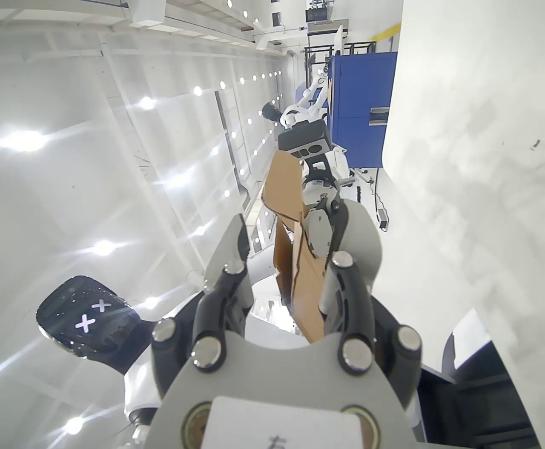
Question: What's the camera's distance to the surface at (429, 143)? Report lengths in centimetres.
Answer: approximately 37.4 cm

Question: What's the camera's distance to the surface at (72, 332)? Report lengths in centimetres.
Answer: approximately 42.0 cm

Question: What's the camera's distance to the surface at (201, 120)? Report lengths in centimetres.
Answer: approximately 505.0 cm

